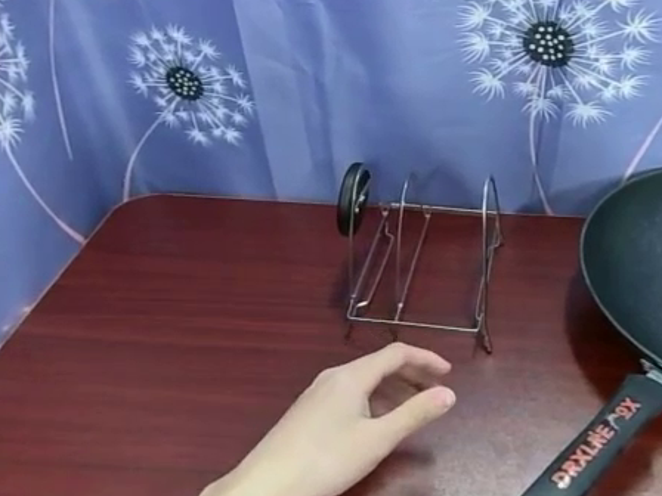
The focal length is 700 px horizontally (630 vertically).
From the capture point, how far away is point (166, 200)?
0.850 meters

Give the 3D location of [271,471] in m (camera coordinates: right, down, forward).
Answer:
(-0.030, 0.135, 0.419)

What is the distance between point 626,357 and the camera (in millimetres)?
584

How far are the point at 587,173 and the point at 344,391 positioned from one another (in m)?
0.394

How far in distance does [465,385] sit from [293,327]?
0.552 feet

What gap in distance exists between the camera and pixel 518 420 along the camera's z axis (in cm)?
56.4

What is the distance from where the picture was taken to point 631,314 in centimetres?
60.6

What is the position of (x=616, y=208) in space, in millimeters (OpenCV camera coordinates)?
(284, -42, 665)

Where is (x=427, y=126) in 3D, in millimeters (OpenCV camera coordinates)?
(95, -135, 691)

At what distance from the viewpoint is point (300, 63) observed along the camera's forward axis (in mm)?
668

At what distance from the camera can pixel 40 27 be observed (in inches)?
27.49

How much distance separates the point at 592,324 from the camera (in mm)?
619

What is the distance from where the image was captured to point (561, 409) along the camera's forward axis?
566mm

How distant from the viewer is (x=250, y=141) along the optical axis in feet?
2.482
